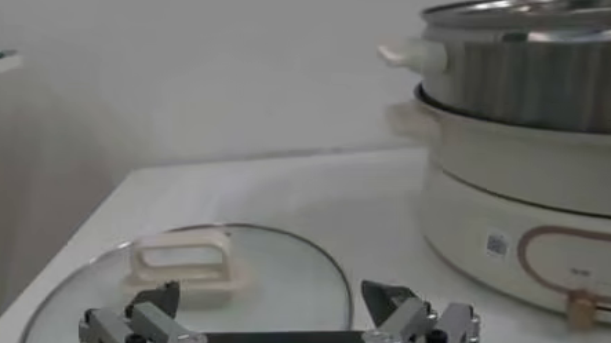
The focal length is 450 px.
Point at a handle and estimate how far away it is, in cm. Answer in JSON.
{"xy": [208, 237], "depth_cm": 37.7}
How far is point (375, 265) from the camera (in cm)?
43.6
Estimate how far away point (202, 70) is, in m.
0.71
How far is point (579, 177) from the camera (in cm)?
29.0
